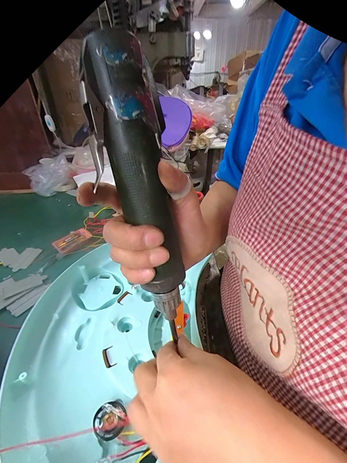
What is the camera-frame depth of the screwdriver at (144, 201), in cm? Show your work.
Edge pixels: (130, 32), (175, 341)
Physical size across the view ≈ 24.9 cm
Size in the image = √((175 − 130)² + (341 − 32)²) = 312 px
Focal length ≈ 210 px
Distance = focal length × physical size ÷ size in the image = 210 × 24.9 ÷ 312 = 16.8 cm
